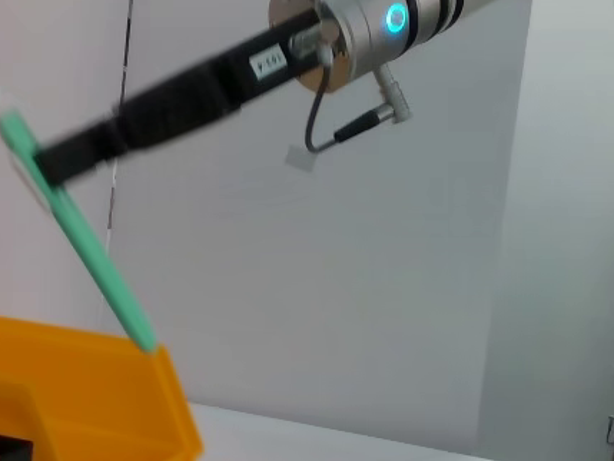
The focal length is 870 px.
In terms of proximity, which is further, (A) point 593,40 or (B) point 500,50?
(A) point 593,40

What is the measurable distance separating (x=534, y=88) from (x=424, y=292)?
5.665 ft

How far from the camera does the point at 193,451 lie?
531mm

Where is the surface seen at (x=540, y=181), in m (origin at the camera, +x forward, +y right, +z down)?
(2.436, 0.647, -0.137)

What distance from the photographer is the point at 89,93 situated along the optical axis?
851mm

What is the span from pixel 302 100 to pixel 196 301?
0.233 metres

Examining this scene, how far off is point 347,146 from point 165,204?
0.656ft

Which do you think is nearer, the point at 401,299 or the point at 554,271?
the point at 401,299

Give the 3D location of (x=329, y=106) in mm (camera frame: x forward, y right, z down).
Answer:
(864, 23, -122)

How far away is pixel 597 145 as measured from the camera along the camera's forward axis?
7.893ft

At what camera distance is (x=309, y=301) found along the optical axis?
2.858 feet

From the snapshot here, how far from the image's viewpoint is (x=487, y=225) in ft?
2.732

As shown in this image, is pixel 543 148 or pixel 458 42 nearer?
pixel 458 42

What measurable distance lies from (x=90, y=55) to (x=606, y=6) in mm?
1908

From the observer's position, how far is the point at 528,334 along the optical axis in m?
2.464

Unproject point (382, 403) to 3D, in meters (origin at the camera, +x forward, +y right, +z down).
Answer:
(0.855, 0.075, 0.170)

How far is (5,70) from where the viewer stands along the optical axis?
722 mm

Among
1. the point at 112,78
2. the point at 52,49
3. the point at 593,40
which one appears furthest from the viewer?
the point at 593,40

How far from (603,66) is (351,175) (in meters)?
1.761

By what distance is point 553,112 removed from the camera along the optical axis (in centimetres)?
242.3

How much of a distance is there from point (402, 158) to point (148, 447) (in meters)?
0.419

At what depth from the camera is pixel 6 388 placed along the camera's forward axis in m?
0.421

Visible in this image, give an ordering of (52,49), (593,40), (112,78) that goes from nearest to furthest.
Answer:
1. (52,49)
2. (112,78)
3. (593,40)
